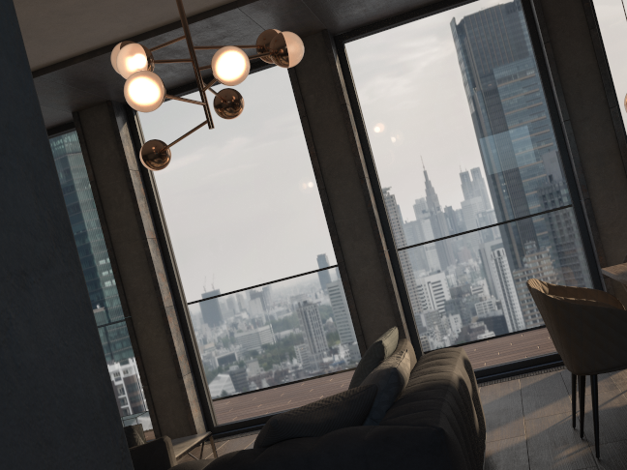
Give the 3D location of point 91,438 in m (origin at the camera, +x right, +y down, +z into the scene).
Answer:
(-0.18, 0.17, 0.70)

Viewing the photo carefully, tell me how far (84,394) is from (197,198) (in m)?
6.73

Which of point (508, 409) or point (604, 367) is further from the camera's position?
point (508, 409)

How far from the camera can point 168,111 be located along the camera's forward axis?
7.42 meters

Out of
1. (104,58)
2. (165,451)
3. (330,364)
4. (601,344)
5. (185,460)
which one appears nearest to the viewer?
(165,451)

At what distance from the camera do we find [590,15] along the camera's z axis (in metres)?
6.40

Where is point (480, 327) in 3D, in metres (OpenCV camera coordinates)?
(1.34, 0.75, 6.88)

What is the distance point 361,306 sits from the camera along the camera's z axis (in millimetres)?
6810

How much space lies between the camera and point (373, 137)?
7.04 metres

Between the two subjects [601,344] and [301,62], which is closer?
[601,344]

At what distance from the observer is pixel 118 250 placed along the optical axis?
7251 mm

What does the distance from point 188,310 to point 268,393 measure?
100 centimetres

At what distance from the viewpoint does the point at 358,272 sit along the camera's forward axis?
6.81 meters

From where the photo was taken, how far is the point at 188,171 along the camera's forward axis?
7389 millimetres

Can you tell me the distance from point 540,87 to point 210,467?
4.71m

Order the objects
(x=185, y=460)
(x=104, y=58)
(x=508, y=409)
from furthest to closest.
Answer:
(x=185, y=460)
(x=104, y=58)
(x=508, y=409)

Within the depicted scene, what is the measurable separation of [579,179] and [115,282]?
3.83 metres

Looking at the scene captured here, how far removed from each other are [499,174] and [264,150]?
6.37 ft

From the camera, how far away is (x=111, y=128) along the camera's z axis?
23.8 feet

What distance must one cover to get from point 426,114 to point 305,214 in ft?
4.18

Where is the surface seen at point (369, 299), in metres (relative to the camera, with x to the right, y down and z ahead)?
(0.44, 0.51, 6.80)

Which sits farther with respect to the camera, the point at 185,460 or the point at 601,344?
the point at 185,460

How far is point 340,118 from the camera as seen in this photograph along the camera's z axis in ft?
22.4
